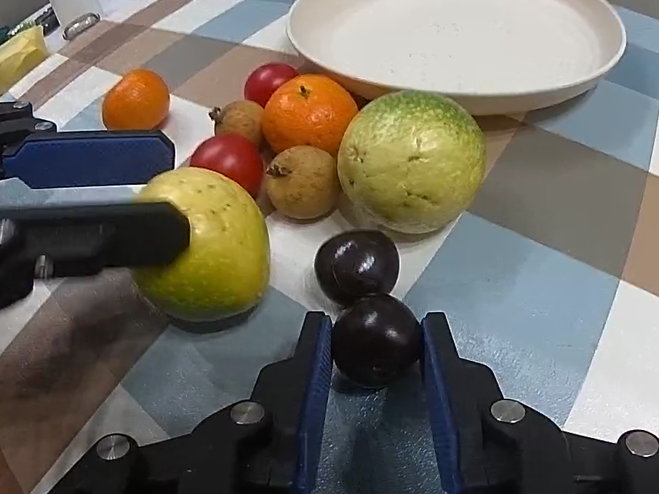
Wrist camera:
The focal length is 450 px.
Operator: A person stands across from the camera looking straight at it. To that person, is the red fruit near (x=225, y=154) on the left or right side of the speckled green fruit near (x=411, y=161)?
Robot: right
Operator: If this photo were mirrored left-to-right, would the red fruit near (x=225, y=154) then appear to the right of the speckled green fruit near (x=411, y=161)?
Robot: yes
